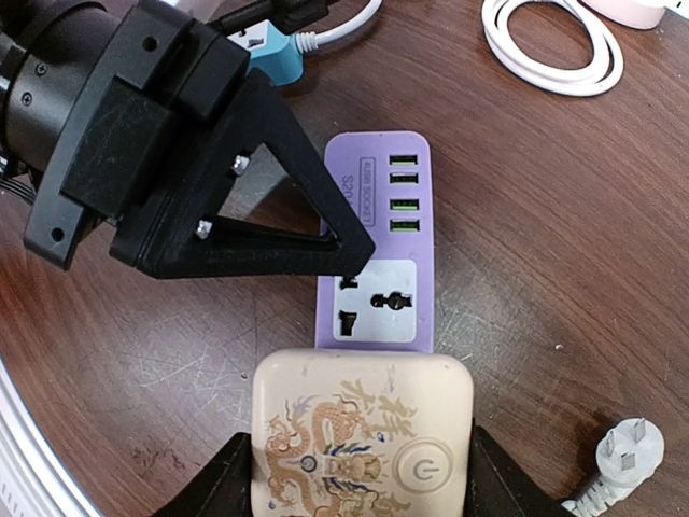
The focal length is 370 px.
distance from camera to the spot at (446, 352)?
around 16.9 centimeters
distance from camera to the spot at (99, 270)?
around 20.8 centimeters
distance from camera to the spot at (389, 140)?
around 16.5 centimeters
